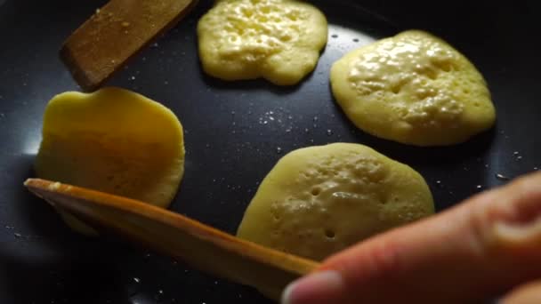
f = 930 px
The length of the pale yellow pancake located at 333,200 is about 90 millimeters.
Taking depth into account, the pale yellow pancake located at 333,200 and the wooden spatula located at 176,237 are 88 millimeters apart.
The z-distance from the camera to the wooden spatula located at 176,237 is 387 millimeters.
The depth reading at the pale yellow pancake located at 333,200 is 440 millimeters.
